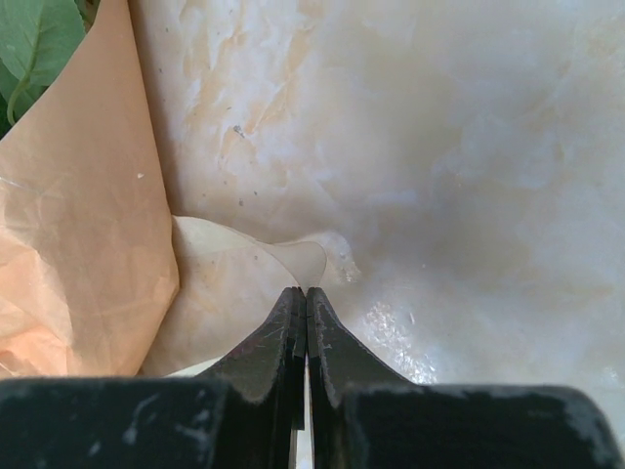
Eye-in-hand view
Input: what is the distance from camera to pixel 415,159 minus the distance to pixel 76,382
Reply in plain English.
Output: The camera's distance to pixel 415,159 is greater than its distance to pixel 76,382 by 11.2 cm.
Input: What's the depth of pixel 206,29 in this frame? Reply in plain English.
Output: From the lens, pixel 206,29 is about 18.0 cm away.
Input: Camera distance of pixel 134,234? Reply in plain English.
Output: The range from the camera to pixel 134,234 is 18.4 cm.
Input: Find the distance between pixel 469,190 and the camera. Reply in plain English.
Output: From the lens, pixel 469,190 is about 13.9 cm away.
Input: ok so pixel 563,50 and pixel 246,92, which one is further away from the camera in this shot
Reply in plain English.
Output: Checking pixel 563,50 against pixel 246,92, the farther from the camera turns out to be pixel 246,92.
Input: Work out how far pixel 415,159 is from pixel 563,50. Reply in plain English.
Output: The estimated distance from pixel 563,50 to pixel 415,159 is 5.2 cm.
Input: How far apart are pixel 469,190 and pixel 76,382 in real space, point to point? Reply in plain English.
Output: The vector from pixel 469,190 to pixel 76,382 has a length of 12.9 cm.
